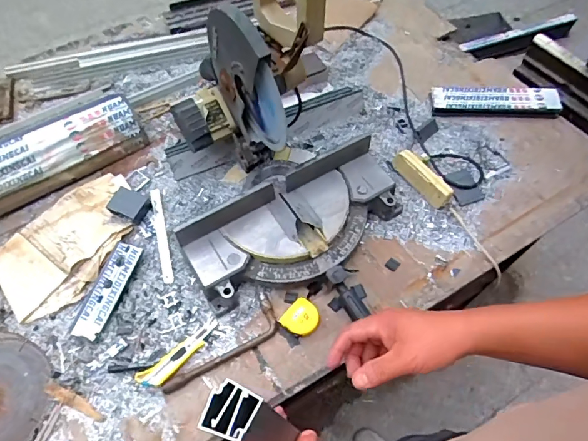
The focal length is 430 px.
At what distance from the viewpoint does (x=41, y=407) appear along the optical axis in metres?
0.806

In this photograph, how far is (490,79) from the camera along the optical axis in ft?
4.290

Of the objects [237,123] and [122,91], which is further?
[122,91]

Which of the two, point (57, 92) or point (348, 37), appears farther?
point (348, 37)

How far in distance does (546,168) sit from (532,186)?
0.085 meters

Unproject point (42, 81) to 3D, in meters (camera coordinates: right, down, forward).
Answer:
(-0.696, -0.385, 1.212)

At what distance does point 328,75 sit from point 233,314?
718 millimetres

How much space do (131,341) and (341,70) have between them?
0.913 m

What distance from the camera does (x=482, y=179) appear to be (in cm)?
106.3

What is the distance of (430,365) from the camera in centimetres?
47.5

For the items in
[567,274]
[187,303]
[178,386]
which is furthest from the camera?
[567,274]

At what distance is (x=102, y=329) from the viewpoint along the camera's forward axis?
0.878 meters

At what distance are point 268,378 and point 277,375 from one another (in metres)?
0.018

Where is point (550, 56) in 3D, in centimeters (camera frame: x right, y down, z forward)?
(75.2, -48.1, 125.6)

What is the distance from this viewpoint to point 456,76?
125.5cm

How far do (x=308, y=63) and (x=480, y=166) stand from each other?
53.2cm

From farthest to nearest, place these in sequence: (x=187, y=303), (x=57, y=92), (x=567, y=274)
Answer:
(x=567, y=274)
(x=57, y=92)
(x=187, y=303)

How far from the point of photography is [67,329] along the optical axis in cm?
89.4

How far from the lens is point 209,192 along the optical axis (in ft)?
3.325

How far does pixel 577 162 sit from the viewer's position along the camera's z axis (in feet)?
3.781

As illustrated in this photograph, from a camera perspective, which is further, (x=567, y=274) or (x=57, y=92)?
(x=567, y=274)

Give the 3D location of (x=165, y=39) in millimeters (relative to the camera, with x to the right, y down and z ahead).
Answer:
(-381, -536, 1296)

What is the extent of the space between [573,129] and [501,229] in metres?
0.526
